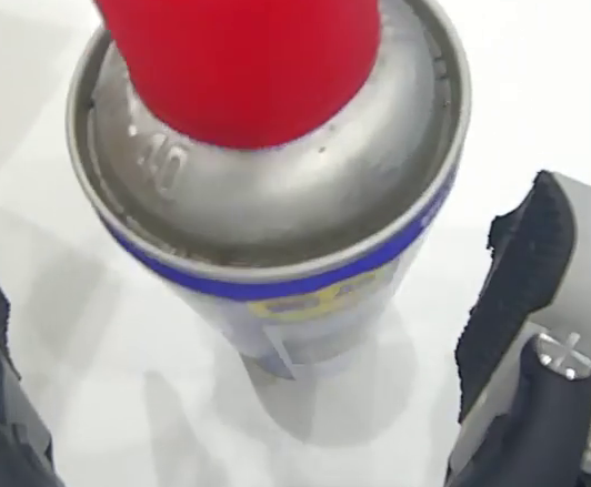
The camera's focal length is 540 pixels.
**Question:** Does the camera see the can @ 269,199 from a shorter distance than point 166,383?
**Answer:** yes

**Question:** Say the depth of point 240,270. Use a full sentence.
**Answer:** The range from the camera to point 240,270 is 7.5 cm.

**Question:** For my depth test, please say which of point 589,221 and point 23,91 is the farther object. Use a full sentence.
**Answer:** Between point 589,221 and point 23,91, the one lying at greater depth is point 23,91.

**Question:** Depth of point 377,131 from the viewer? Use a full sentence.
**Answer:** Point 377,131 appears at a camera distance of 7.3 cm.

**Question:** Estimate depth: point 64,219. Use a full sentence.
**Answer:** From the viewpoint of this photo, point 64,219 is 24.8 cm away.

